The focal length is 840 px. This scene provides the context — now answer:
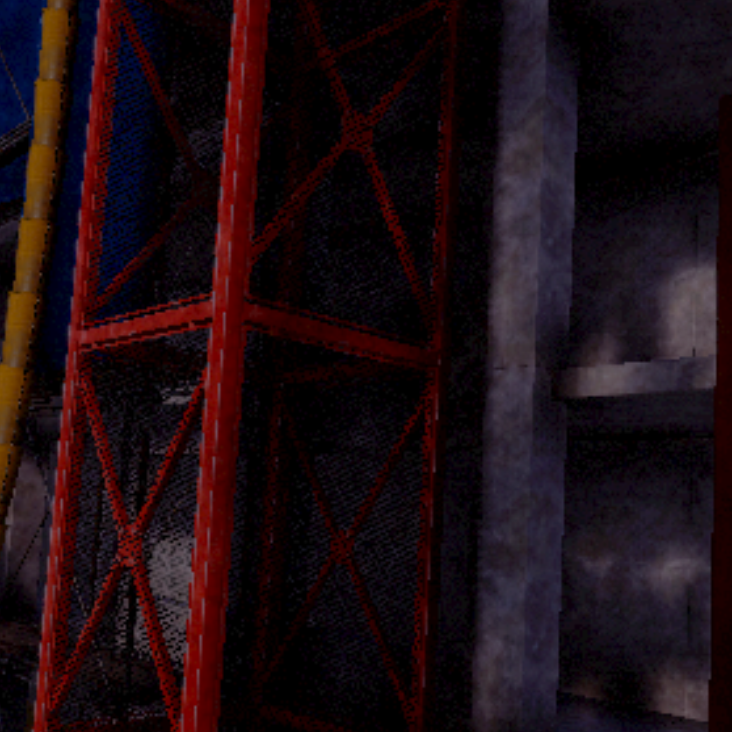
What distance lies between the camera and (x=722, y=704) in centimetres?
256

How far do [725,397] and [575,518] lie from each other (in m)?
9.85

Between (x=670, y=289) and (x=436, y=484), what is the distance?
5322mm

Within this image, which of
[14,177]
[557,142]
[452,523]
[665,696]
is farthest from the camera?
[14,177]

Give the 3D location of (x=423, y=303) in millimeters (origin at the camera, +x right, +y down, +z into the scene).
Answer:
(631, -601, 8609)

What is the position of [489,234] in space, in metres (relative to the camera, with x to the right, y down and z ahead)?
(1.36, -1.35, 9.01)

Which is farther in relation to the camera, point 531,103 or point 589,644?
point 589,644

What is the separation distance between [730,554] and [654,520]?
9179 mm

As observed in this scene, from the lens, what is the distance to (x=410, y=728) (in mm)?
8110

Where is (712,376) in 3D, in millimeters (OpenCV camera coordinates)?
(3027, 113, 7057)

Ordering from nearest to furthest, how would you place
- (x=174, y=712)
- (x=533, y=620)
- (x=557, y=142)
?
(x=174, y=712) < (x=533, y=620) < (x=557, y=142)

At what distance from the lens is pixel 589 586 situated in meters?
11.8

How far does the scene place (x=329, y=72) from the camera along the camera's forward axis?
808 cm

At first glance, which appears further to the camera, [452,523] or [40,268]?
[452,523]

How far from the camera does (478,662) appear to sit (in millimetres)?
7972

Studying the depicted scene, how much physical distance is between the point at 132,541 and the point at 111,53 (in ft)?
16.7

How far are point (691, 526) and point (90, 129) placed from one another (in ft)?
28.5

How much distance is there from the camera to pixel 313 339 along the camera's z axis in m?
7.70

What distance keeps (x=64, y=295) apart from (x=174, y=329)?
4.86 metres

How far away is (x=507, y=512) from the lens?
26.3 feet

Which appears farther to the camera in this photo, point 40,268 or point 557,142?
point 40,268

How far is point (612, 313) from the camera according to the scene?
12.3 meters

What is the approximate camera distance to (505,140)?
8.86 m
